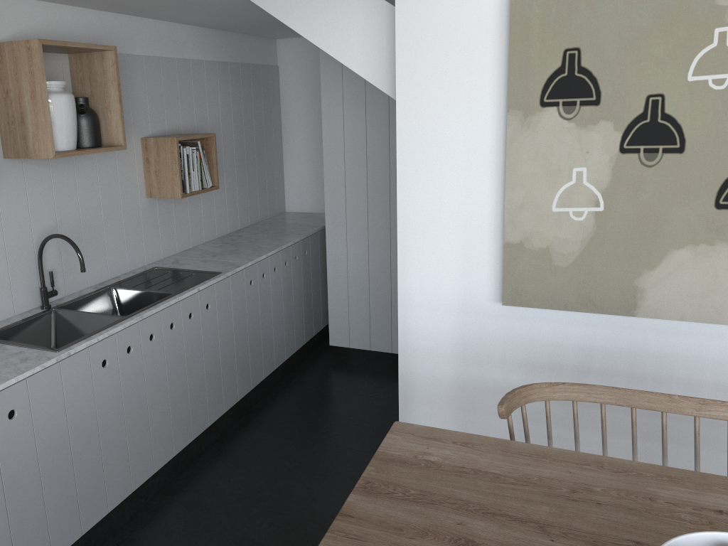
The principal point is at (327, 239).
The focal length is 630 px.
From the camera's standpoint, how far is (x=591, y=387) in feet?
6.04

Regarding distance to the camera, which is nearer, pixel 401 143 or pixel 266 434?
pixel 401 143

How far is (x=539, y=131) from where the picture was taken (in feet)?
7.90

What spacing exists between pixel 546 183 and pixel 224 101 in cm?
259

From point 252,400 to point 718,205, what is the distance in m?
2.65

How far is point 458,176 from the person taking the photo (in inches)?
103

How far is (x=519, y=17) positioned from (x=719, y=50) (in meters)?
0.68

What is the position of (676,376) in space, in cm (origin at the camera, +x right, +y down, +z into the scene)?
(137, 54, 246)

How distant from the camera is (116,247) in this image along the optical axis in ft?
11.3

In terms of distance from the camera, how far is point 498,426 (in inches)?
110

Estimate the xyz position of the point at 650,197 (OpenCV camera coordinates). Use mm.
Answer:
(1186, -152, 2311)

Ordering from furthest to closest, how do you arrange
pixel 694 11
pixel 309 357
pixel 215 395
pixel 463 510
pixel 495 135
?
pixel 309 357
pixel 215 395
pixel 495 135
pixel 694 11
pixel 463 510

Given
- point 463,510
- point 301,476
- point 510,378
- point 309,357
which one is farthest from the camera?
point 309,357

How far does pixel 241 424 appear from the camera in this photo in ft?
11.8

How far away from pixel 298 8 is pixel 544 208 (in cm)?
144

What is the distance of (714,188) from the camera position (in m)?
2.23

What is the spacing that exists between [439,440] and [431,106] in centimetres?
143

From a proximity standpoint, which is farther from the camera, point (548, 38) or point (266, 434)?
point (266, 434)

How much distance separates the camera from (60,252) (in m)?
3.08

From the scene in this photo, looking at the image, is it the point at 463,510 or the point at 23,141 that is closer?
the point at 463,510

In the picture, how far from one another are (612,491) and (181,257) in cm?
290

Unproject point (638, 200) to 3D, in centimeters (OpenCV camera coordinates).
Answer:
(115, -14, 233)

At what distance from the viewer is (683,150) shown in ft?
7.34
